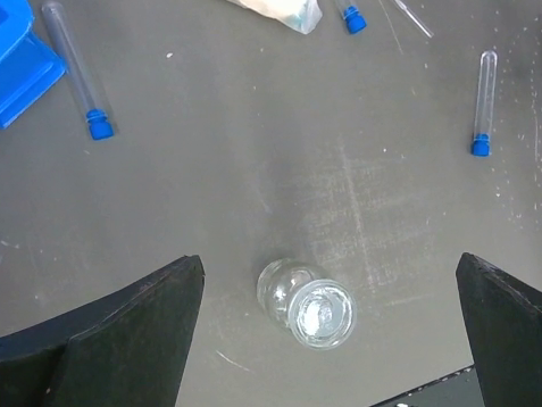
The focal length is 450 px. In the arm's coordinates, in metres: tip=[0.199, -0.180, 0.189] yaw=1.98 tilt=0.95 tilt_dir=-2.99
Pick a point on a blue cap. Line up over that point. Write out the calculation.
Blue cap: at (356, 22)
Where the gripper would land: (249, 246)
Offset right in the image ≈ 0.075 m
Offset up in the image ≈ 0.166 m
Image right, in the arm's axes = (cos(yaw), sin(yaw)) = (cos(1.98), sin(1.98)) = (-0.398, 0.917)
Image up, in the arm's axes = (-sin(yaw), cos(yaw)) = (-0.917, -0.398)
Move = offset right · image right + offset up · image up = 0.075 · (-0.398, 0.917) + 0.166 · (-0.917, -0.398) = (-0.182, 0.003) m
Goal = tip + move = (0.199, -0.180) + (-0.182, 0.003) = (0.017, -0.177) m
Length of the move = √((-0.182)² + 0.003²) = 0.182 m
Lined up before moving (within 0.02 m)? 0.182 ≥ 0.02, so no
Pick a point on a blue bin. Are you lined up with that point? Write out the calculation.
Blue bin: at (13, 83)
Where the gripper would land: (249, 246)
Offset right in the image ≈ -0.136 m
Offset up in the image ≈ 0.094 m
Image right, in the arm's axes = (cos(yaw), sin(yaw)) = (cos(1.98), sin(1.98)) = (-0.398, 0.917)
Image up, in the arm's axes = (-sin(yaw), cos(yaw)) = (-0.917, -0.398)
Move = offset right · image right + offset up · image up = -0.136 · (-0.398, 0.917) + 0.094 · (-0.917, -0.398) = (-0.032, -0.162) m
Goal = tip + move = (0.199, -0.180) + (-0.032, -0.162) = (0.167, -0.342) m
Length of the move = √((-0.032)² + (-0.162)²) = 0.165 m
Lined up (within 0.02 m)? 0.165 ≥ 0.02, so no
